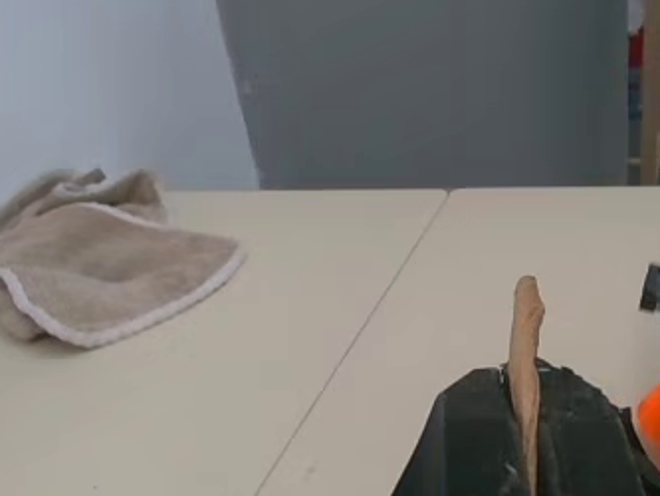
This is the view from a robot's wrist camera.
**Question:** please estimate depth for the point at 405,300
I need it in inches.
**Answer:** 21.4 in.

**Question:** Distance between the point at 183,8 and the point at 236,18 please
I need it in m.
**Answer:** 0.074 m.

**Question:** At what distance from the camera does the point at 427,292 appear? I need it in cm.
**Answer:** 54.7 cm.

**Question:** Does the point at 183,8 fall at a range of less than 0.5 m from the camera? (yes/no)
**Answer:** No.

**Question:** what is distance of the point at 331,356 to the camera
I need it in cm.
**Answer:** 50.0 cm.

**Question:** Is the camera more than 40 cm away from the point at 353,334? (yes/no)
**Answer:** Yes.

